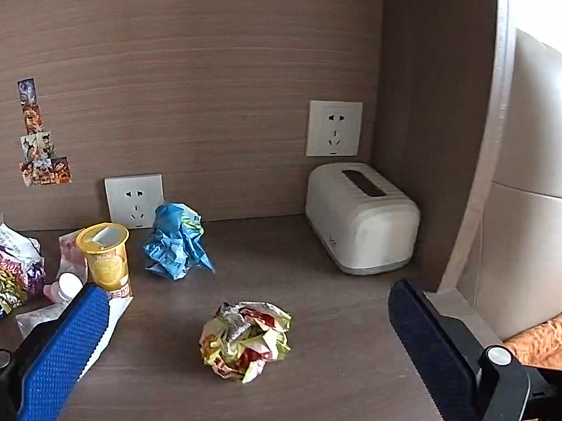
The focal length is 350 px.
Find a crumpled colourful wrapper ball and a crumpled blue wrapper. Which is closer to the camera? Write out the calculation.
Crumpled colourful wrapper ball: at (245, 340), depth ≈ 27.3 cm
Crumpled blue wrapper: at (175, 240), depth ≈ 37.7 cm
Depths: 27.3 < 37.7
Closer: crumpled colourful wrapper ball
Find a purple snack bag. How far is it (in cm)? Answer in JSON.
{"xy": [5, 268], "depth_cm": 31.6}
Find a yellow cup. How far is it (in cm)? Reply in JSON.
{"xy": [106, 258], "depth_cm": 31.9}
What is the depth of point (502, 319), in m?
0.49
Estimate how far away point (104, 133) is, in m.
0.45
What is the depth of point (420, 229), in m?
0.41
